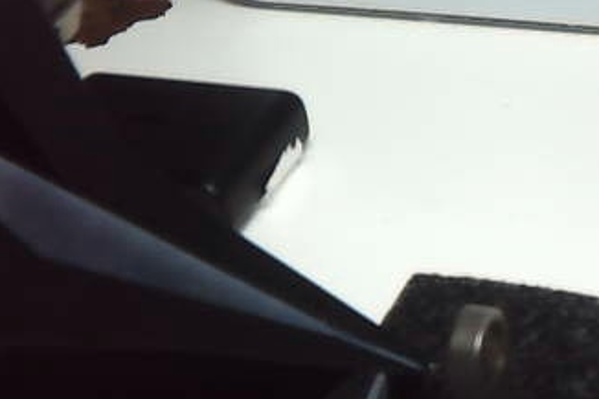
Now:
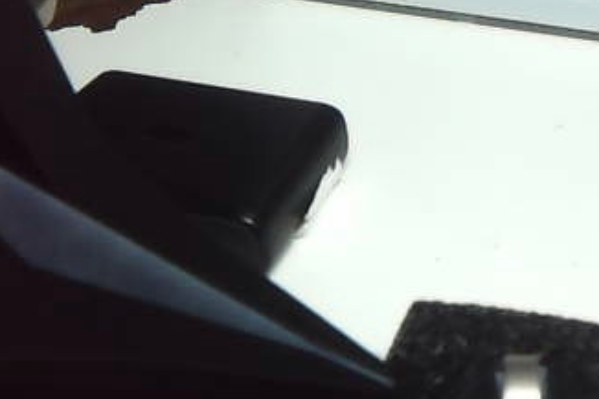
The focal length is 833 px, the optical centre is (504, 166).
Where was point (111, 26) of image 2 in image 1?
[104, 41]
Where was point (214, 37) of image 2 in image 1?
[197, 46]
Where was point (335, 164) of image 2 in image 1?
[295, 143]
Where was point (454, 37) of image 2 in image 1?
[417, 34]
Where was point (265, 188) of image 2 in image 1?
[228, 160]
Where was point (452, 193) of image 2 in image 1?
[408, 168]
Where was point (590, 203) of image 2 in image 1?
[533, 170]
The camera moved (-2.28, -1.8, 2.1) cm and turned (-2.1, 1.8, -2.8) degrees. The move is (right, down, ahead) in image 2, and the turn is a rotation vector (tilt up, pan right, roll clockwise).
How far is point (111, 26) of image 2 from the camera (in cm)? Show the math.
Same point in image 1: (104, 41)
Lens distortion: small
With the camera's turn undone = (104, 41) rotated by (2.1, -1.8, 2.8) degrees = (76, -13)
Shift in y = -13 - 26 = -39 px
Pixels from centre = -13 - 166 = -179 px
Depth = (focal length * move down - pixels from centre * move ahead) / shift = (833 * (-1.8) - (-179) * 2.1) / (-39) = (-1499.4 - (-375.9)) / (-39) = -1123.5 / (-39) = 28.8 cm
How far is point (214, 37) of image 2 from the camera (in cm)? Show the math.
Same point in image 1: (197, 46)
Lens distortion: small
With the camera's turn undone = (197, 46) rotated by (2.1, -1.8, 2.8) degrees = (172, -3)
Shift in x = 172 - 214 = -42 px
Pixels from centre = 172 - 504 = -332 px
Depth = (focal length * move right - pixels from centre * move ahead) / shift = (833 * (-2.28) - (-332) * 2.1) / (-42) = (-1899.24 - (-697.2)) / (-42) = -1202.04 / (-42) = 28.6 cm
